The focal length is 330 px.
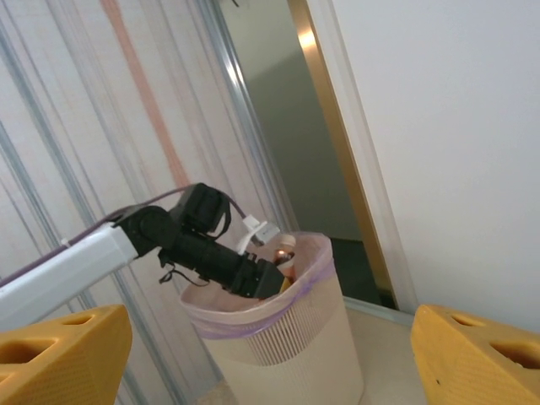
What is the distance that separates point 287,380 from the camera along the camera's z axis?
0.504 metres

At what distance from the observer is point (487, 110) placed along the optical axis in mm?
546

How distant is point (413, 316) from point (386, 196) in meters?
0.293

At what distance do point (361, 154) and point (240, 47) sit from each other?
8.912 feet

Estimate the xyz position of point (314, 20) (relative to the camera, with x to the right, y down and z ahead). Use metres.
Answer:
(0.104, -0.402, 0.740)

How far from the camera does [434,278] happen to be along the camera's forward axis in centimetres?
77.8

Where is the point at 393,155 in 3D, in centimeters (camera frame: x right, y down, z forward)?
(27.6, -9.8, 72.8)

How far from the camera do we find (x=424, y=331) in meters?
0.087

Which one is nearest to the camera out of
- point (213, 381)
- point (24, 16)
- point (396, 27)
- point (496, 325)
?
point (496, 325)

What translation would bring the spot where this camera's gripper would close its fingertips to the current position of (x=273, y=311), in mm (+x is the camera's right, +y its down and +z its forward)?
(8, 124, 378)

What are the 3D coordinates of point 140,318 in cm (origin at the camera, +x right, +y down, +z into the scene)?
(-29.5, 27.3, 76.5)

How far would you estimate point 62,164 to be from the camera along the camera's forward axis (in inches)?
26.94

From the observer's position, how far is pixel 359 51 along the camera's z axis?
0.686 metres

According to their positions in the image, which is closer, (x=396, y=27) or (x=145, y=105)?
(x=396, y=27)

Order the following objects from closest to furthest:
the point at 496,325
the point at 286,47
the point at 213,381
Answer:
the point at 496,325 < the point at 213,381 < the point at 286,47

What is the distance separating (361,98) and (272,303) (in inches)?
19.64

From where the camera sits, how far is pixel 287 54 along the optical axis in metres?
2.673

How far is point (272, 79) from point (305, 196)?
3.632 feet

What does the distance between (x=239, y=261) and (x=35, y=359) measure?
442mm

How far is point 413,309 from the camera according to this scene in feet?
2.834

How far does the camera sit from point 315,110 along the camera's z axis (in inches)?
104.34

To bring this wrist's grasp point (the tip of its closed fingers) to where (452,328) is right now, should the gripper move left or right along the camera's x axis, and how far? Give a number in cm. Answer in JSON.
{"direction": "right", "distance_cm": 4.1}

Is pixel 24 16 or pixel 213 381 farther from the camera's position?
pixel 213 381

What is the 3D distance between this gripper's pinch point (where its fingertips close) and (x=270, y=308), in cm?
39.4

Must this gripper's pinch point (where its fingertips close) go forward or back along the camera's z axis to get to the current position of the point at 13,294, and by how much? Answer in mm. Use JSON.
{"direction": "forward", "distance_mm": 266}

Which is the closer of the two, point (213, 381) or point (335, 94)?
point (335, 94)

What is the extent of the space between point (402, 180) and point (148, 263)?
24.05 inches
